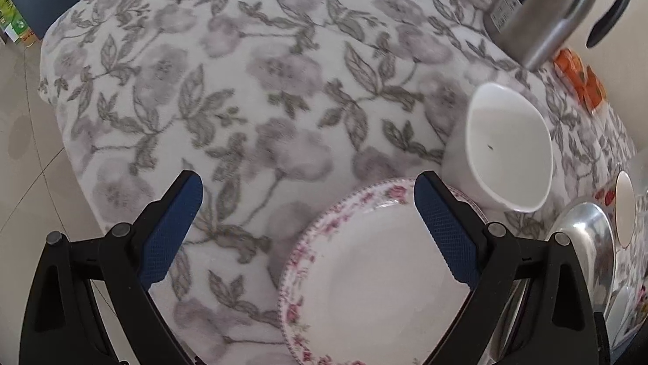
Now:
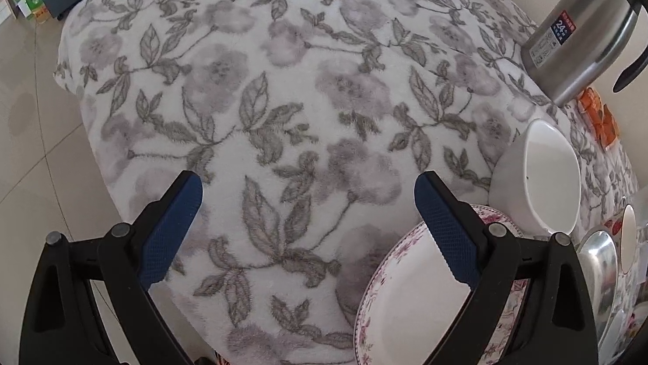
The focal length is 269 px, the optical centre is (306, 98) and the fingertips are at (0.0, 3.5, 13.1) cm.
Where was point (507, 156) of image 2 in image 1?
[458, 125]
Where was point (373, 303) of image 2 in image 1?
[303, 281]
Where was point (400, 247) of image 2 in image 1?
[324, 223]
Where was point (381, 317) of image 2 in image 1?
[315, 296]
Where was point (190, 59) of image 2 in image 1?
[140, 61]
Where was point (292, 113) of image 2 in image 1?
[224, 99]
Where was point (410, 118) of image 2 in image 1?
[343, 94]
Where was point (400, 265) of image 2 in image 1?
[332, 242]
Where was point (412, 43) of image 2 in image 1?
[347, 19]
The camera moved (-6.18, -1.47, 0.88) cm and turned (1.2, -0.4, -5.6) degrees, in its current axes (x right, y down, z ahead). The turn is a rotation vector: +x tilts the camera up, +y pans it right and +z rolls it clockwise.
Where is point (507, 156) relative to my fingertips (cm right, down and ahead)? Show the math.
In image 1: (458, 125)
Lens distortion: too large to triangulate
Depth ≈ 20.0 cm
Right of the camera ≈ 19.2 cm
Down from the camera ≈ 5.5 cm
From the fingertips = (right, down, depth) − fingertips = (19.2, 5.5, 20.0) − (0.0, 3.5, 13.1) = (19.2, 2.0, 6.9) cm
Would closing now pinch that exact spot? no
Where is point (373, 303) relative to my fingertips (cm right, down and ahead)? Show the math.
In image 1: (303, 281)
Lens distortion: too large to triangulate
Depth ≈ 14.8 cm
Right of the camera ≈ 4.8 cm
Down from the camera ≈ 14.7 cm
From the fingertips = (right, down, depth) − fingertips = (4.8, 14.7, 14.8) − (0.0, 3.5, 13.1) = (4.8, 11.2, 1.7) cm
Would closing now pinch that exact spot? no
